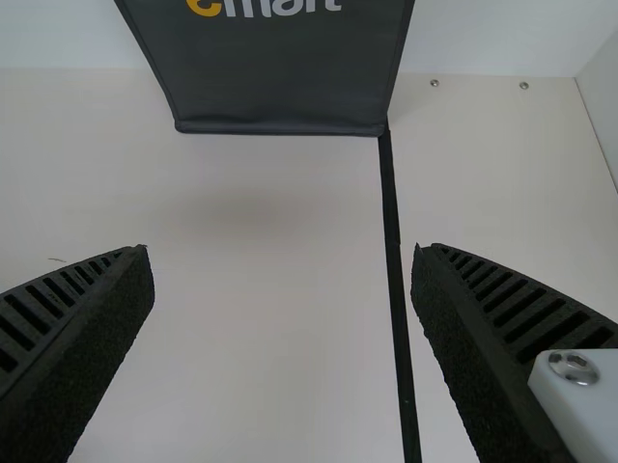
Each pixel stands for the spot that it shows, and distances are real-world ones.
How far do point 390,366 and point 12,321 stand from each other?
38.3cm

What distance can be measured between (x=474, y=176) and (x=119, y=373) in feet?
1.61

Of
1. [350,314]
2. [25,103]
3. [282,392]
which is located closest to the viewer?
[282,392]

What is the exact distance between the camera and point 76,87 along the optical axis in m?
0.56

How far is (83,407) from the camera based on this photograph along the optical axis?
0.08 m

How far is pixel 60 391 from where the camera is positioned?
2.70 inches

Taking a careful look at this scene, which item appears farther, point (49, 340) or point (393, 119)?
point (393, 119)

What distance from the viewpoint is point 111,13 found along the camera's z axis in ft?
1.64

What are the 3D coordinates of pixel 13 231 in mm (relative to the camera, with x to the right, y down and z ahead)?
(-366, 1, 462)

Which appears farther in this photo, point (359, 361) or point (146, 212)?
point (146, 212)

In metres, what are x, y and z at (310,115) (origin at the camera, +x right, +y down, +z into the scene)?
(0.001, -0.153, 0.502)

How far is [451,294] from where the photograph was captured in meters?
0.09

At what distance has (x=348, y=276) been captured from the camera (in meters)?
0.45

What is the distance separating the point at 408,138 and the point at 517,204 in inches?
6.58

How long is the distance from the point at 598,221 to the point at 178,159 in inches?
21.88

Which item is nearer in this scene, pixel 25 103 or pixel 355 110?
pixel 355 110

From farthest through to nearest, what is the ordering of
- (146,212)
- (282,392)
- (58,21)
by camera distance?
(58,21)
(146,212)
(282,392)

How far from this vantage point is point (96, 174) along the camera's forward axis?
499 mm

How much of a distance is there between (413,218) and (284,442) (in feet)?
0.97

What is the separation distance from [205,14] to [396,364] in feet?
1.34

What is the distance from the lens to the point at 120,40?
21.04 inches

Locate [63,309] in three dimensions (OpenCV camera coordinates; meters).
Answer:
(-0.053, 0.017, 0.080)

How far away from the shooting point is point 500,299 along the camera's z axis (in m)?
0.09
